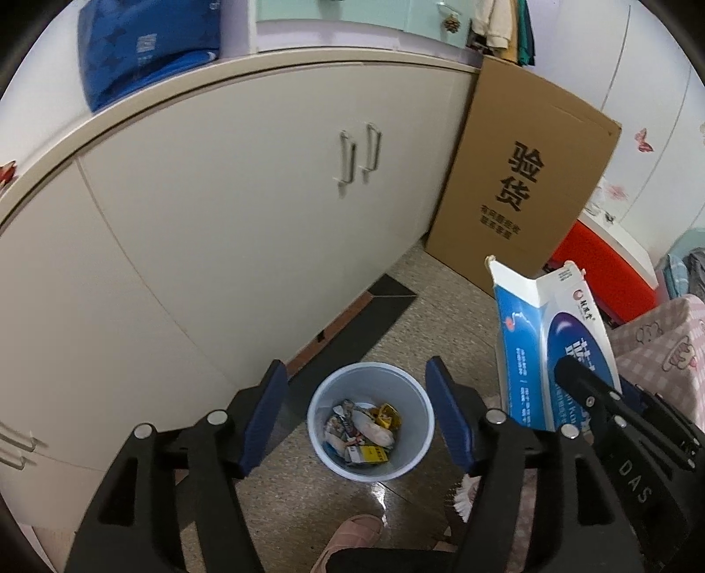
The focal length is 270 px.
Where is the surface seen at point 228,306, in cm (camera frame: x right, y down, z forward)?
(-20.3, 2.0, 40.2)

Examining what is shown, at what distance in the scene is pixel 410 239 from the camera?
965 millimetres

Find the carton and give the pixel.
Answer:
(542,348)

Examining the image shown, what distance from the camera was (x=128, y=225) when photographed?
0.19 m

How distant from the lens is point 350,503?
0.57 metres

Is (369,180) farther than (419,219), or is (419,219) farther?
(419,219)

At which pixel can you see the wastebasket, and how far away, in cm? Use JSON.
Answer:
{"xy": [369, 418], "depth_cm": 65.0}

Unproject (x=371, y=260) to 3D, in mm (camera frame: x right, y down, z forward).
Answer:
(49, -100, 785)

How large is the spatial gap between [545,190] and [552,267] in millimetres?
630

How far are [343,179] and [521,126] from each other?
1.857ft

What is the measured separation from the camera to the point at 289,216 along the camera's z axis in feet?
1.30

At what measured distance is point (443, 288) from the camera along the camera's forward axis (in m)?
1.01

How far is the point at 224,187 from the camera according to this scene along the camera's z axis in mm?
271

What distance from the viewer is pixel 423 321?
3.011 feet

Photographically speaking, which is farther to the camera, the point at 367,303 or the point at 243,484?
the point at 367,303

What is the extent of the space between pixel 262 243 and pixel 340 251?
0.791 ft

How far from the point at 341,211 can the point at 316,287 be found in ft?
0.61

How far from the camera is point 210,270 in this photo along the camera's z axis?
0.33 metres

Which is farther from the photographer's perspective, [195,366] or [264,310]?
[264,310]
